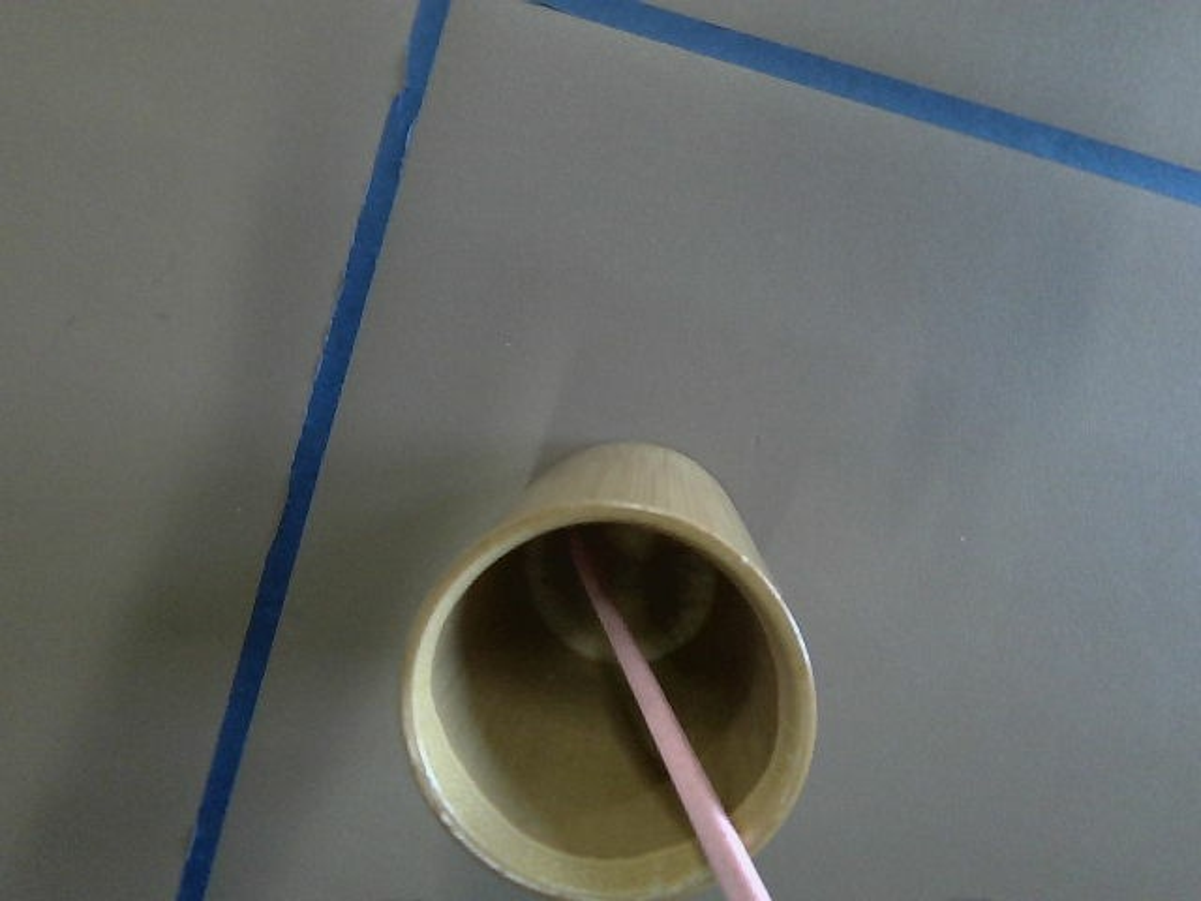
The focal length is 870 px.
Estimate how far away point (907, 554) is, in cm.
29.5
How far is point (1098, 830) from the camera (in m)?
0.301
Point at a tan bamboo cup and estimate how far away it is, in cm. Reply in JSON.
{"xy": [535, 761], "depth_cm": 20.9}
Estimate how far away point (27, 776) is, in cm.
31.7
